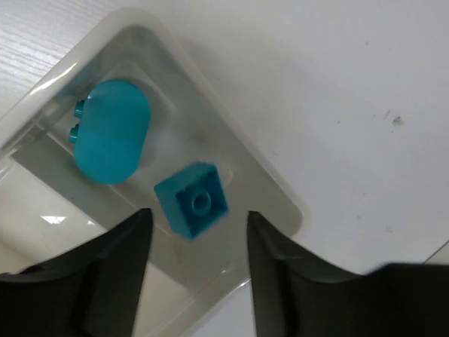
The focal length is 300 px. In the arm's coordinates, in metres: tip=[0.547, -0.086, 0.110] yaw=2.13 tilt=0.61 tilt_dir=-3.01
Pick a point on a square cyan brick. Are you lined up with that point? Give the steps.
Square cyan brick: at (202, 191)
Spot straight below the gripper: (169, 169)
Gap right in the image ~ 0.011 m
Gap up in the image ~ 0.001 m
Image right, in the arm's axes = (cos(yaw), sin(yaw)) = (cos(2.13), sin(2.13)) = (-0.531, 0.848)
Image up, in the arm's axes = (-sin(yaw), cos(yaw)) = (-0.848, -0.531)
Move = gap right * image right + gap up * image up = 0.011 * (-0.531, 0.848) + 0.001 * (-0.848, -0.531) = (-0.007, 0.009) m
New position = tip + move = (0.547, -0.086) + (-0.007, 0.009) = (0.540, -0.077) m
Distance to move = sqrt((-0.007)**2 + 0.009**2) = 0.011 m
Lined up (within 0.02 m)? 0.011 < 0.02, so yes
